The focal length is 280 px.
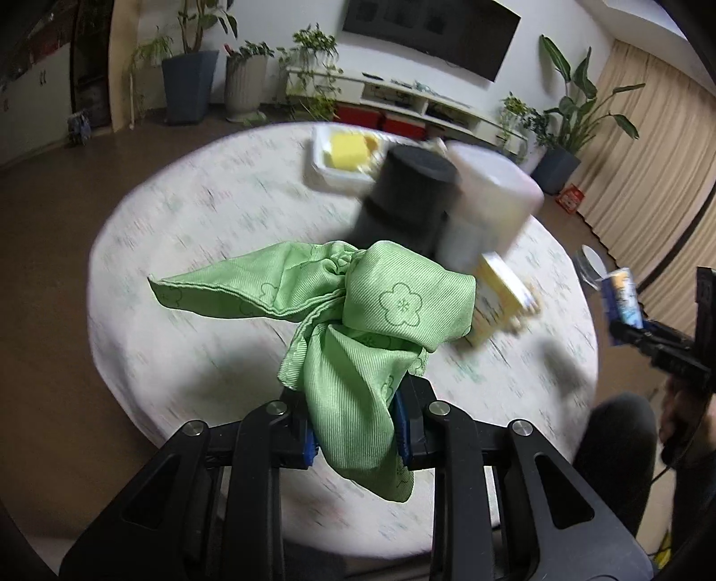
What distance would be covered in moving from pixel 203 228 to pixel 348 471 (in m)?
0.258

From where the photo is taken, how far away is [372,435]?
0.249 ft

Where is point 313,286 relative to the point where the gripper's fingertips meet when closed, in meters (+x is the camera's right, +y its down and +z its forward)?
(-0.015, -0.035, -0.030)

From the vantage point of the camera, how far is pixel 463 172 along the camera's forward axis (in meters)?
0.231

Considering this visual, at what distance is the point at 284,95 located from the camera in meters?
1.546

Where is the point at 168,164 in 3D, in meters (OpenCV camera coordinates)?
(-0.978, -0.637, 1.099)

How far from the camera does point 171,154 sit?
1.156 m

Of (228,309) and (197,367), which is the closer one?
(228,309)

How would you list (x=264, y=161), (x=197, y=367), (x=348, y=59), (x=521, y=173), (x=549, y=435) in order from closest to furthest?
(x=197, y=367) < (x=549, y=435) < (x=521, y=173) < (x=264, y=161) < (x=348, y=59)

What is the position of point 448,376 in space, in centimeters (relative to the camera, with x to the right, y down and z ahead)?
(7.6, 7.4, 21.1)

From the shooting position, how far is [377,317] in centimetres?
8.6

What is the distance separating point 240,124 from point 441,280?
196.0cm

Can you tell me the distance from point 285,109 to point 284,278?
2012 mm

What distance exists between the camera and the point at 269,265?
10.2 centimetres

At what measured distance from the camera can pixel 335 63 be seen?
154.9cm

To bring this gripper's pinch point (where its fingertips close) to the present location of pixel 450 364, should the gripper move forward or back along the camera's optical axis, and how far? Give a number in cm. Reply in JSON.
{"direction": "forward", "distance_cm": 8.8}

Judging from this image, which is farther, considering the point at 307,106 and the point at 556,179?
the point at 556,179

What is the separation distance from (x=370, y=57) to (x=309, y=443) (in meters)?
2.290

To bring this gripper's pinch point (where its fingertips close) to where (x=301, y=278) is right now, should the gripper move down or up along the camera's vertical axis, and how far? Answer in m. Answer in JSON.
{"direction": "up", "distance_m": 0.038}

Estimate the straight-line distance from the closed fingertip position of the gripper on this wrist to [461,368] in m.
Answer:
0.131

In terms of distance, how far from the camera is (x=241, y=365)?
0.176m

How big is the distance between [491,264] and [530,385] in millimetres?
135

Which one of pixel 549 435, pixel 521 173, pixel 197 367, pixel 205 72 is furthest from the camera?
pixel 205 72

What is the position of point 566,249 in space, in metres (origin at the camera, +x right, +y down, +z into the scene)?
(1.521, -0.262, 1.559)

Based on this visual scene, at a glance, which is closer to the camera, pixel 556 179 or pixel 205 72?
pixel 205 72

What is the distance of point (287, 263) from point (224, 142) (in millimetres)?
400

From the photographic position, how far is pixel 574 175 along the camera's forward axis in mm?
2079
